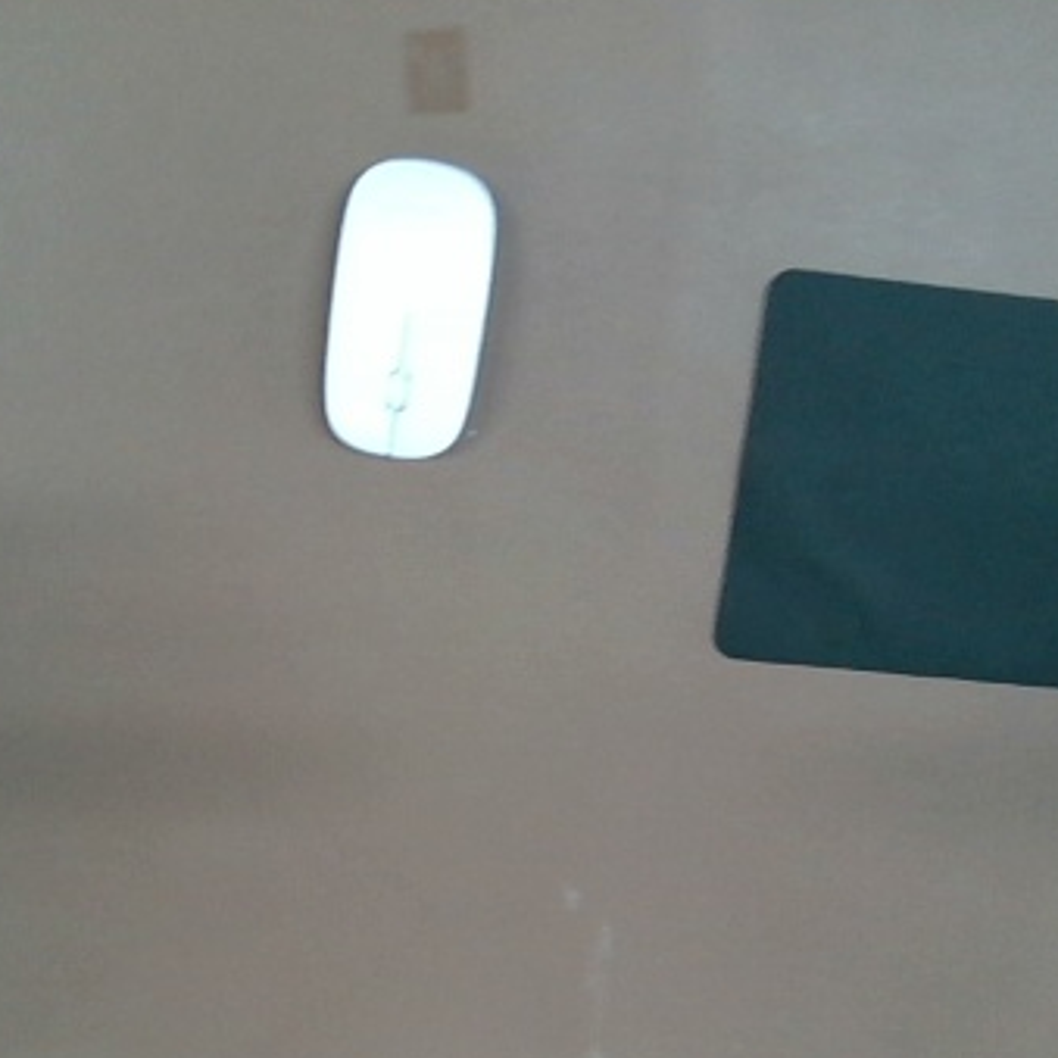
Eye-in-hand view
**Question:** Is the breadth of the white mouse smaller than 10 cm?
**Answer:** yes

**Question:** How far does the white mouse extend at its longest? Roughly is fine.
**Answer:** 11 cm

**Question:** What's the depth of the white mouse in this frame? Roughly is fine.
**Answer:** 47 cm

